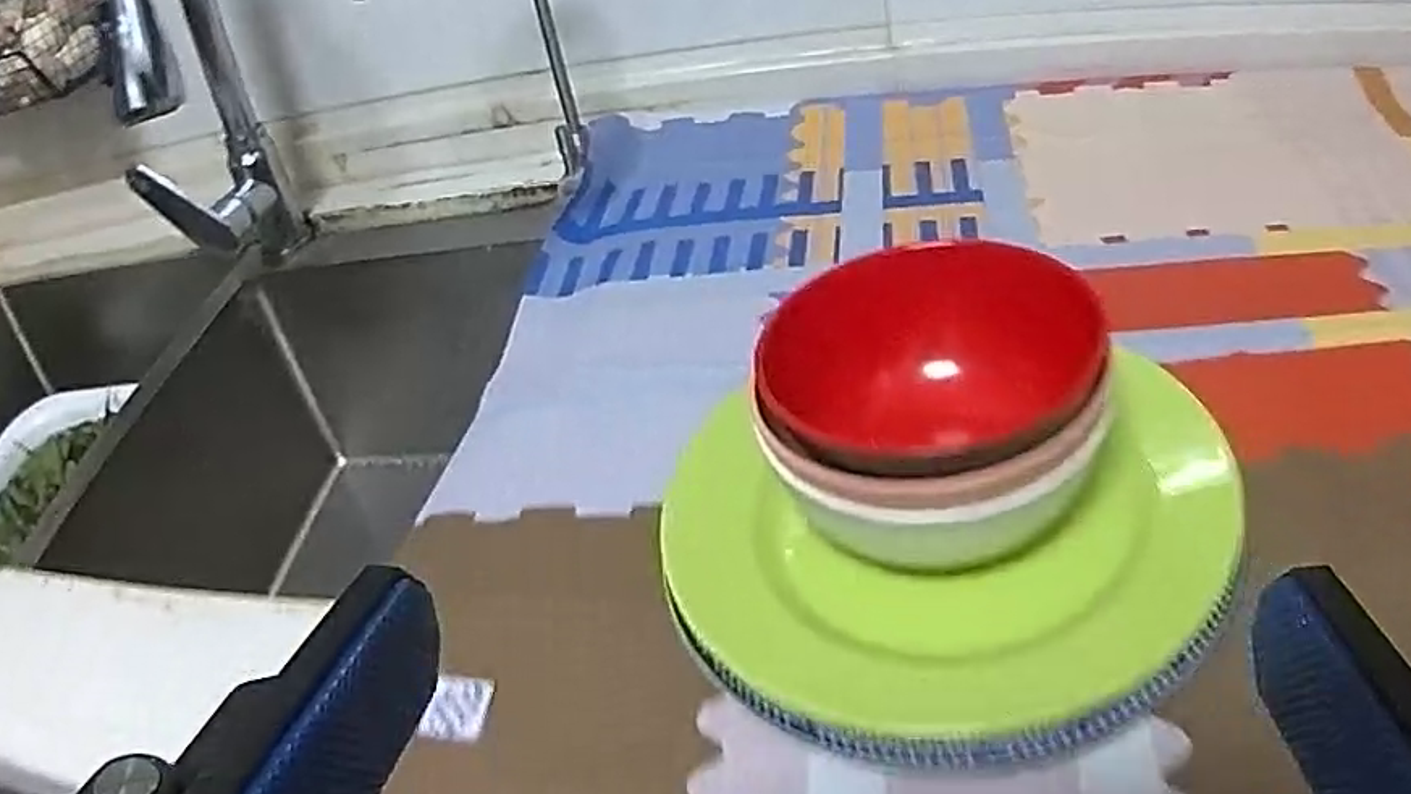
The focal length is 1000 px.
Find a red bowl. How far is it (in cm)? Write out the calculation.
Location: (923, 354)
Edge pixels: (754, 374), (1108, 342)
Apparent span = √((1108 - 754)² + (374 - 342)²) = 355 px
Actual span ≈ 11.6 cm
Distance = focal length × actual span / apparent span = 1000 × 11.6 / 355 = 32.7 cm
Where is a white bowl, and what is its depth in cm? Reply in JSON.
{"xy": [905, 537], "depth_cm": 30.2}
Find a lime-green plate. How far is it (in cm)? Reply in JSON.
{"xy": [1004, 662], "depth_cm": 29.2}
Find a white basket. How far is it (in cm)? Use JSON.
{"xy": [70, 406], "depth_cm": 69.9}
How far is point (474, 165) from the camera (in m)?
0.705
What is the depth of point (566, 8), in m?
0.666
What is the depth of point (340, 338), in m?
0.674
